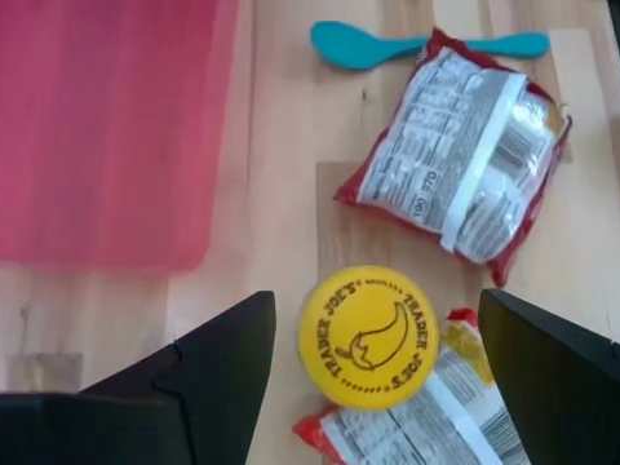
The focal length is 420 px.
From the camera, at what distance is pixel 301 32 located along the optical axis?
300 millimetres

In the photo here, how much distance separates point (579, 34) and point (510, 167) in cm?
16.2

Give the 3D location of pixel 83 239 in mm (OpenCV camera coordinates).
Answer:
(-133, 4, 259)

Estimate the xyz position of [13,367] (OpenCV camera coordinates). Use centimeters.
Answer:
(-16.1, 7.4, 24.0)

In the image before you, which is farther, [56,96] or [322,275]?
[56,96]

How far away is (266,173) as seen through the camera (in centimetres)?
27.1

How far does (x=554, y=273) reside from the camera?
252 millimetres

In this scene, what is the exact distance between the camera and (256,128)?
28.0 cm

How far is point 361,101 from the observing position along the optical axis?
28.5cm

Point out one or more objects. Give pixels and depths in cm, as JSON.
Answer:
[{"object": "yellow lid", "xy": [370, 337], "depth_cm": 13.6}]

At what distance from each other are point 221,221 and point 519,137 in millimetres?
184

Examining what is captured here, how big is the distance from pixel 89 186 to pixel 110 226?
0.098 ft

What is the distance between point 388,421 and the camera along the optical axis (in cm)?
20.0

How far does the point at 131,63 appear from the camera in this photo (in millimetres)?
293

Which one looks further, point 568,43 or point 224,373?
point 568,43

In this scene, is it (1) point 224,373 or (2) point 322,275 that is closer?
(1) point 224,373

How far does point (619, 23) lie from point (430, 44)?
0.167 m

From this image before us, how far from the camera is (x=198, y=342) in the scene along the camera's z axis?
76 mm
